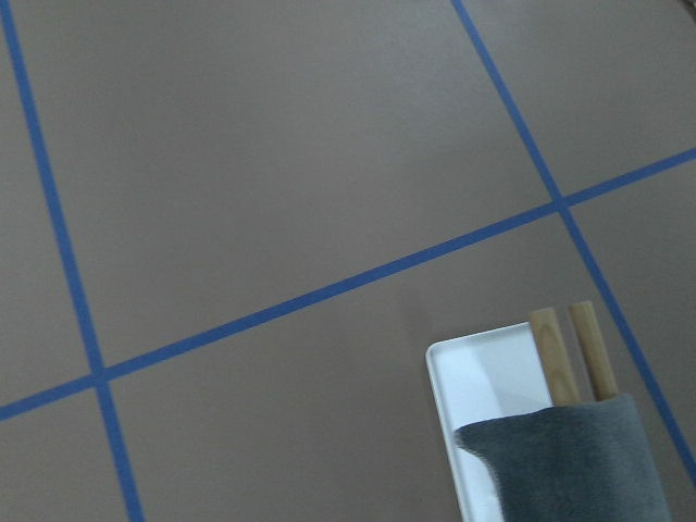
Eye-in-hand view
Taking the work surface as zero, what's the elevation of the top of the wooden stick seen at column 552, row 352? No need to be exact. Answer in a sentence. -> It reaches 5 inches.
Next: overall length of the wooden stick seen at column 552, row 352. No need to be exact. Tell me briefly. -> Around 2 inches long.
